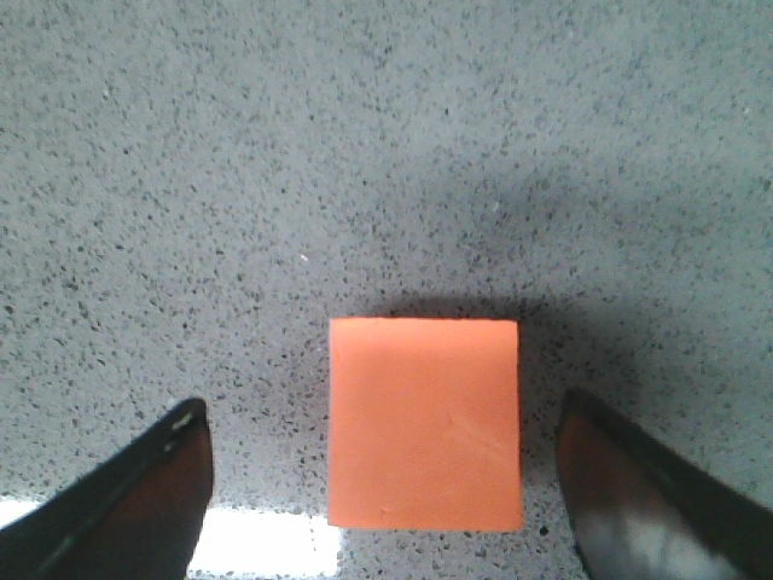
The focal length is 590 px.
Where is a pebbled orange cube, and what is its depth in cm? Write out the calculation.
Position in the image: (423, 458)
Edges: (425, 319), (425, 528)
Size in the image = 528 - 319 = 209 px
Physical size ~ 6.1 cm
Depth = focal length * physical size / size in the image = 590 * 6.1 / 209 = 17.2 cm
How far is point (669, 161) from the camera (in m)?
0.263
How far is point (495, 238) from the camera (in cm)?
25.4
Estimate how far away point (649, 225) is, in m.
0.257
